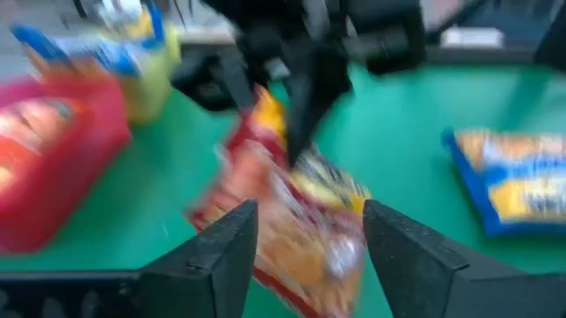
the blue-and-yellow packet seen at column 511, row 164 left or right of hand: Right.
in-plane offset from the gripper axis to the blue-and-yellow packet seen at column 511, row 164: Right by 0.179 m; down by 0.028 m.
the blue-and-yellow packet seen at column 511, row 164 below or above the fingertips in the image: Above.
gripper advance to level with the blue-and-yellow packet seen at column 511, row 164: 0.127 m.
